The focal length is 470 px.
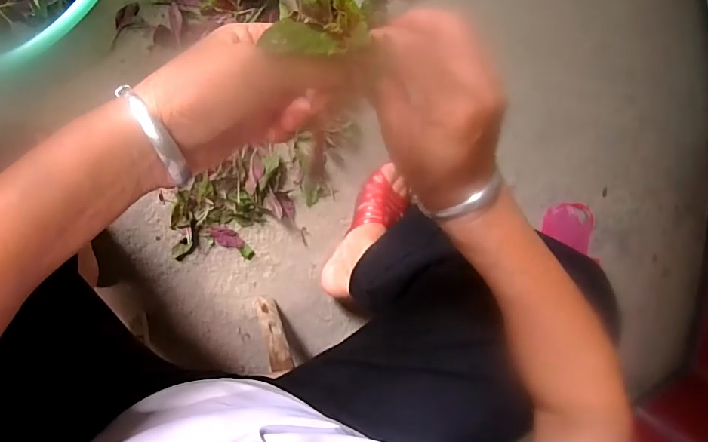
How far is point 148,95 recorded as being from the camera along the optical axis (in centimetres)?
18.7

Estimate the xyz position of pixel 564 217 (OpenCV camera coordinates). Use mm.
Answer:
(438, -19, 897)

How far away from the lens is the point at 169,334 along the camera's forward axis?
2.118 feet

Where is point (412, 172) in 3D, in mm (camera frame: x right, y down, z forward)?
(34, -28, 269)

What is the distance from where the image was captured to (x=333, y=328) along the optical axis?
29.40 inches

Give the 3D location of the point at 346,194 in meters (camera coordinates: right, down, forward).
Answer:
(-0.012, -0.043, 0.736)

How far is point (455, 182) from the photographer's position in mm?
261

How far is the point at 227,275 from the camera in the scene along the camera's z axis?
667 mm

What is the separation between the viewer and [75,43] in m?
0.517

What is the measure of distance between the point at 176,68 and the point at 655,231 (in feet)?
4.340

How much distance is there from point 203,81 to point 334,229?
55.1 cm

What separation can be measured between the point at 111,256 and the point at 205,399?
37.8cm

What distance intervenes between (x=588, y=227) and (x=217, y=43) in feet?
3.060

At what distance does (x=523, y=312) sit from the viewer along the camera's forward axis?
289 millimetres

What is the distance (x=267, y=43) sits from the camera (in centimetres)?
19.9

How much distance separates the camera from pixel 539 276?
0.933 feet

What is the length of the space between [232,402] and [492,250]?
0.669 ft

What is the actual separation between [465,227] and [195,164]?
0.162m
